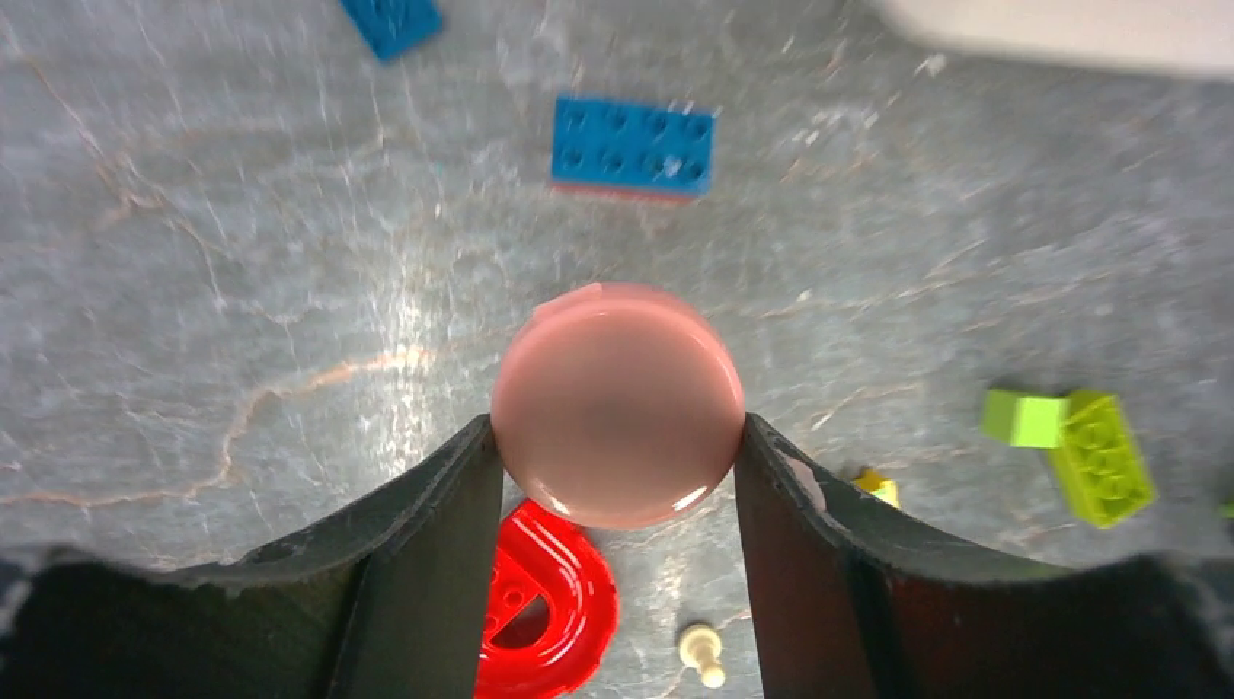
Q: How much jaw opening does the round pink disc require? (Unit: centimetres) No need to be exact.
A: 5
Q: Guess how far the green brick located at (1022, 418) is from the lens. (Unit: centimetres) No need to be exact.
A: 30
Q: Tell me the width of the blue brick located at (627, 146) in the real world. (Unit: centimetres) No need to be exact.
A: 3
